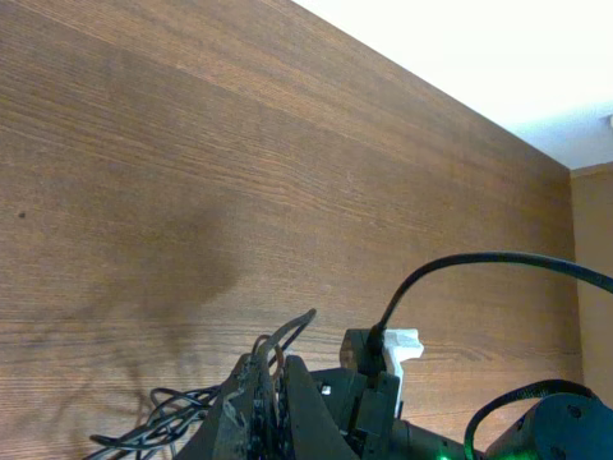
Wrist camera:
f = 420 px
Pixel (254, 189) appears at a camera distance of 433 millimeters.
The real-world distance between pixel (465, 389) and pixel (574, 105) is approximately 497 millimeters.
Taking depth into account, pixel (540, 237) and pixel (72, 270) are 846 millimeters apart.
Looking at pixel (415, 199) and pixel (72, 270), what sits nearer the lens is pixel (72, 270).
